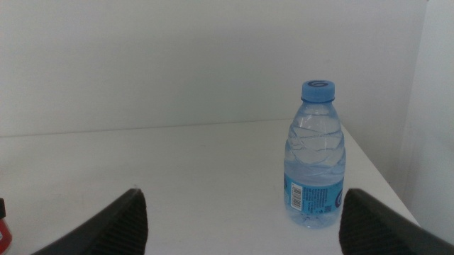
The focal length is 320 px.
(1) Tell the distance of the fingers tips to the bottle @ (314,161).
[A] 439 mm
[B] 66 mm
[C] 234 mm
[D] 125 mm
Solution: [C]
